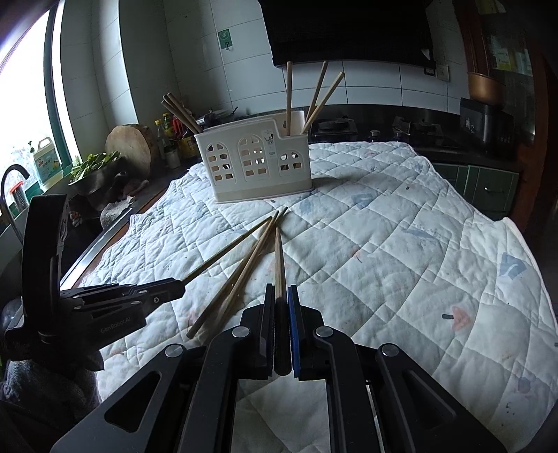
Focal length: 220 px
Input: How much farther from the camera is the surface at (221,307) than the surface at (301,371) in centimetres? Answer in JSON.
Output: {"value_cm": 14}
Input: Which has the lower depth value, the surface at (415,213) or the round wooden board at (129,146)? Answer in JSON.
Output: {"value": "surface at (415,213)"}
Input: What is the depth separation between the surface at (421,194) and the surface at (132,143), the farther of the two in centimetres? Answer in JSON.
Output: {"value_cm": 36}
